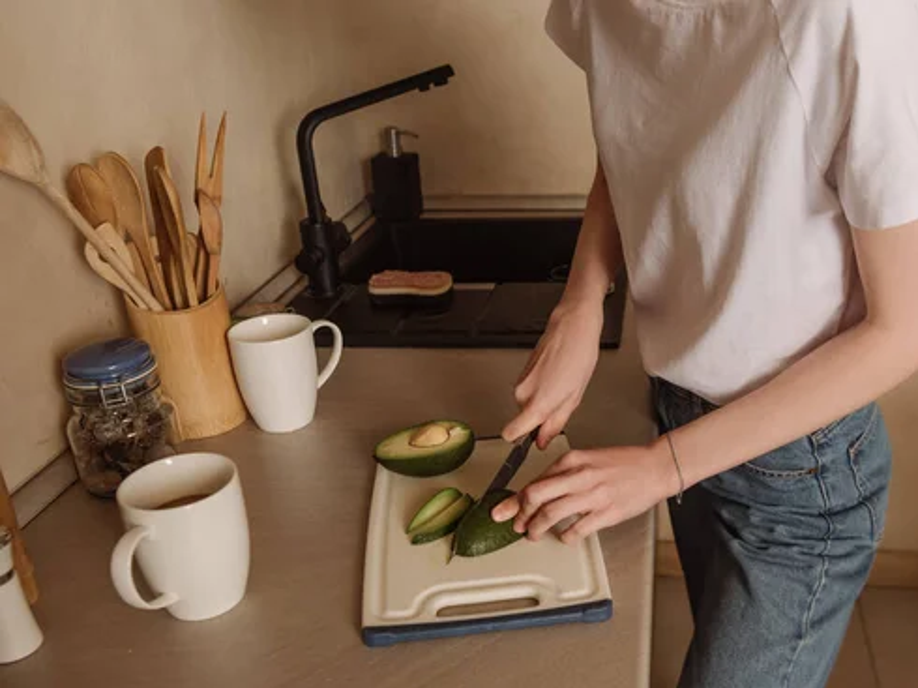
Distance from camera: which is greater, the wooden spoon located at (163, 227) or the white ceramic cup located at (184, 537)?
Answer: wooden spoon
Who is nearer to the camera, the glass jar or the surface at (885, 141)?
Answer: surface at (885, 141)
Range to the wooden utensil holder located at (193, 364) (m)? Round it.
Answer: 1.3
